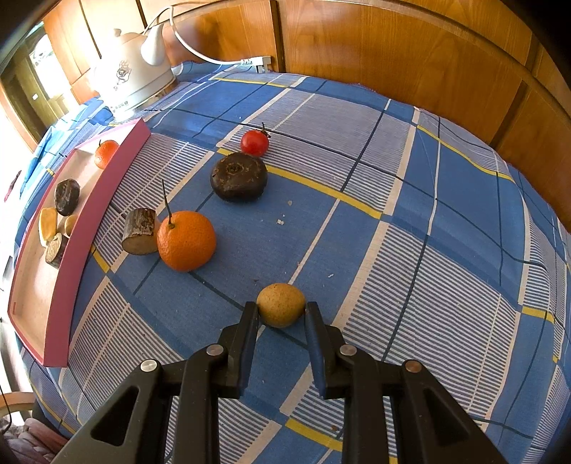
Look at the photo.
Camera-wise, the surface at (343,390) or the surface at (391,105), which is closer? Tell me briefly.
Should be the surface at (343,390).
Guess how far the surface at (320,131) is from the lens. Tell me briefly.
Depth: 208 millimetres.
How far is the surface at (306,104) from where the picture was taken? Tell me briefly.
About 237 millimetres from the camera.
Let me know the depth of the surface at (361,324). Tell me briefly.
121 millimetres from the camera.
For this image, determine the depth of the surface at (421,138). Answer in a sentence.
The surface at (421,138) sits about 202 millimetres away.
From the camera's point of view, is the surface at (345,360) more than 28 millimetres away?
yep
how far is the surface at (361,324) from the surface at (345,360) in real life
Tell me briefly.
Approximately 59 millimetres.
